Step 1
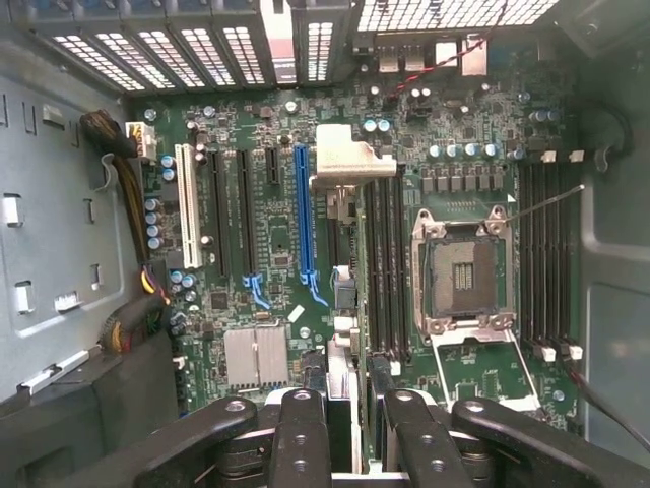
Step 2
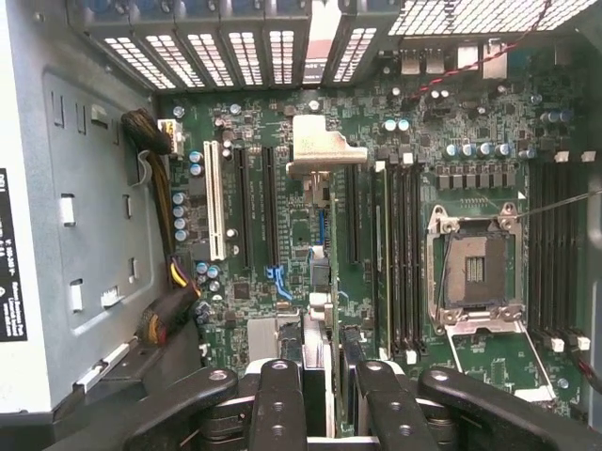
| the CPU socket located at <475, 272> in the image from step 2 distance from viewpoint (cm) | 29 |
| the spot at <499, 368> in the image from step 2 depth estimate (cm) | 30 |
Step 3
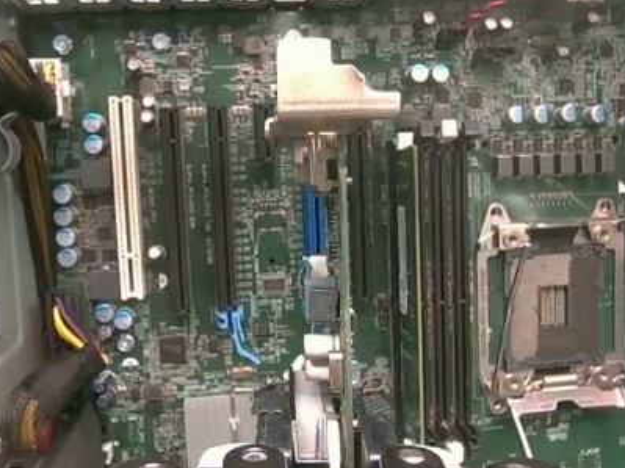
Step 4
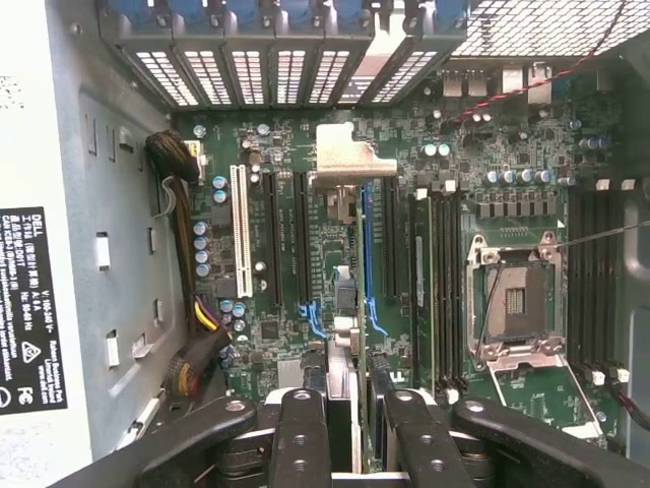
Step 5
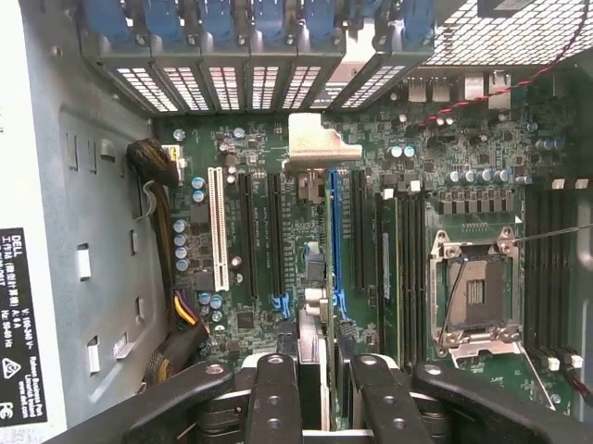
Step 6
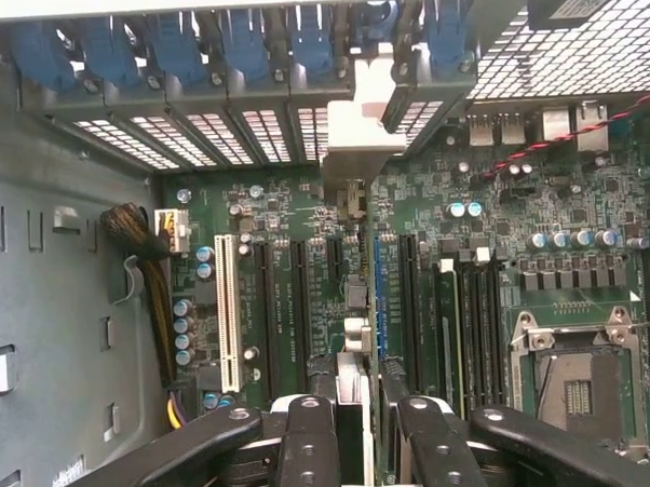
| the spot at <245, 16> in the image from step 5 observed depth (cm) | 15 |
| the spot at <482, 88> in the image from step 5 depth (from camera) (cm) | 25 |
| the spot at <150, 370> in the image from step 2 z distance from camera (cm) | 18 |
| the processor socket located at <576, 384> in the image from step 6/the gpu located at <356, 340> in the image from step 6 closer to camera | gpu |
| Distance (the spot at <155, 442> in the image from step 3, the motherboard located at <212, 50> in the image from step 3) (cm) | 18 |
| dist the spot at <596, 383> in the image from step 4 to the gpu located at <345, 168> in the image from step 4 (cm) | 29 |
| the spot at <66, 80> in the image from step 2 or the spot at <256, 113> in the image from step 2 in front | spot at <66, 80> in the image from step 2 |
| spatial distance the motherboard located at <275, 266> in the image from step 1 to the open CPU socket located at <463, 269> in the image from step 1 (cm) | 14 |
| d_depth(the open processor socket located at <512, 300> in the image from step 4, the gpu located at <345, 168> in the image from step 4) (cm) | 18 |
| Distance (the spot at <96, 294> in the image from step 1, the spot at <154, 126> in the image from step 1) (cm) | 13 |
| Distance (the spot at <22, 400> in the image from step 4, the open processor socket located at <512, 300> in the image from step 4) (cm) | 29 |
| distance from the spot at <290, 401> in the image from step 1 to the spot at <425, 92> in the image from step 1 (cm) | 24 |
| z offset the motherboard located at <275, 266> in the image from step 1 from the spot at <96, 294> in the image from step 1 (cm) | 6 |
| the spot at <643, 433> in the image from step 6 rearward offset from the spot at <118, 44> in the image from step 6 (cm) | 12 |
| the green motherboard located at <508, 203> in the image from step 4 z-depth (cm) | 29 |
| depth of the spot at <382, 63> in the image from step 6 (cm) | 14 |
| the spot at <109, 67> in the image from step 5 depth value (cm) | 16 |
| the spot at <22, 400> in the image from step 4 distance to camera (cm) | 12 |
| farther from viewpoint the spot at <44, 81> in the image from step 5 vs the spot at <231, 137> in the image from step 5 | spot at <231, 137> in the image from step 5 |
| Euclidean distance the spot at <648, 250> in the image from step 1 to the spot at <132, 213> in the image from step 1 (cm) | 34 |
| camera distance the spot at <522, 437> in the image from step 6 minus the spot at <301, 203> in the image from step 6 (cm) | -16 |
